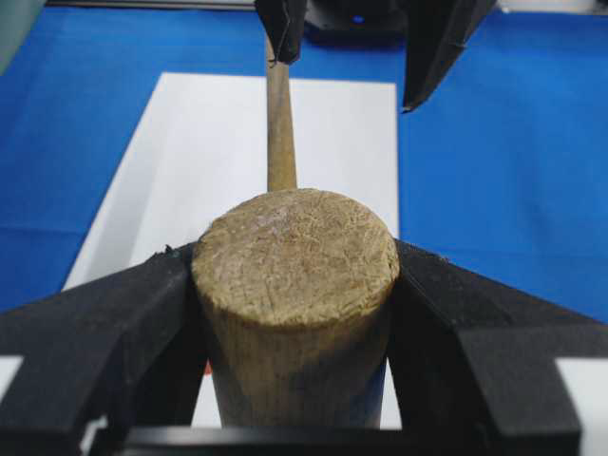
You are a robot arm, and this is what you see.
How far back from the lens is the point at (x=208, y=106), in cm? ~54.9 cm
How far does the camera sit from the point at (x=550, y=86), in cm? ~57.2 cm
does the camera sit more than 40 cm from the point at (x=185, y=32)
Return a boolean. True
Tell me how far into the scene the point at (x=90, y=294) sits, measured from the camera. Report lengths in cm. ~10.9 cm
